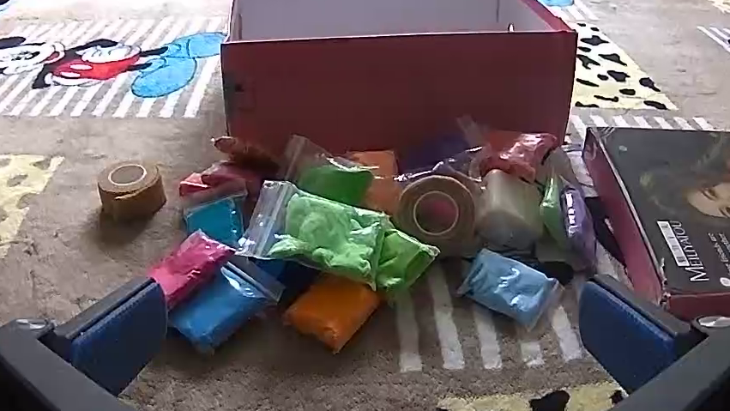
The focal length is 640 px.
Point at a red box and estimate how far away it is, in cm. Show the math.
Pixel: (377, 57)
Opposite edges: (221, 61), (574, 55)
Span in the image = √((574 - 221)² + (61 - 55)²) = 353 px
Actual span ≈ 27.4 cm
Distance = focal length × actual span / span in the image = 640 × 27.4 / 353 = 49.7 cm
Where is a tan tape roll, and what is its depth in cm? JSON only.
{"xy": [129, 185], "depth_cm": 42.9}
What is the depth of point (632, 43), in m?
0.780
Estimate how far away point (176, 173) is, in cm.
49.2
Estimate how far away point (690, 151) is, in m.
0.480
